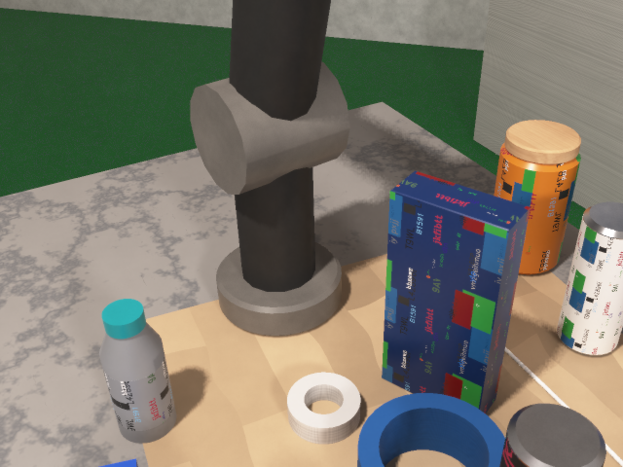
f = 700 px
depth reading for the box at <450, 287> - 0.509m.
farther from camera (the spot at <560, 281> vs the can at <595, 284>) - The spot at <560, 281>.
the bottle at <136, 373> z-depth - 0.515m.
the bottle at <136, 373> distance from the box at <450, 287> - 0.239m.
